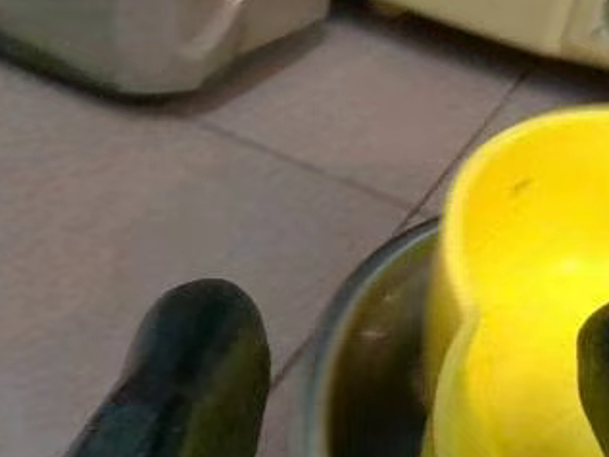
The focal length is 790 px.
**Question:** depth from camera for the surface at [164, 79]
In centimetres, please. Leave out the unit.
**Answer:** 24.3

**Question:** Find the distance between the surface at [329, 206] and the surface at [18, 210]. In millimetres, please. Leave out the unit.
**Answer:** 84

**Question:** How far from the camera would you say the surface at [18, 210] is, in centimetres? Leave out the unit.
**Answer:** 21.4

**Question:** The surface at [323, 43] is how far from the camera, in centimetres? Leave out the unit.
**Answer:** 30.7

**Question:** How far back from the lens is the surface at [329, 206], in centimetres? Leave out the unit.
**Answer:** 23.1

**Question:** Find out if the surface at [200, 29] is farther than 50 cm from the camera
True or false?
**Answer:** False.

